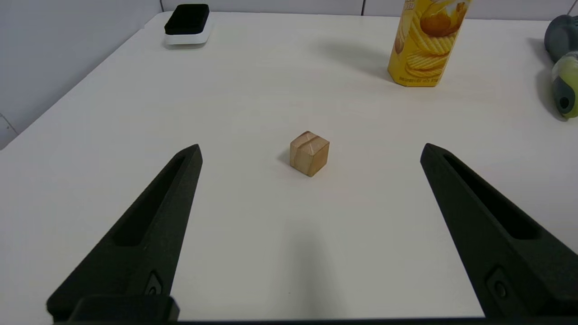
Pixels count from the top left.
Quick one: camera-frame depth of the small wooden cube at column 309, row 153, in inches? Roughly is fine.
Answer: approximately 9 inches
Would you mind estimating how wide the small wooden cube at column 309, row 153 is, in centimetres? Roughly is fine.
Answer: approximately 4 centimetres
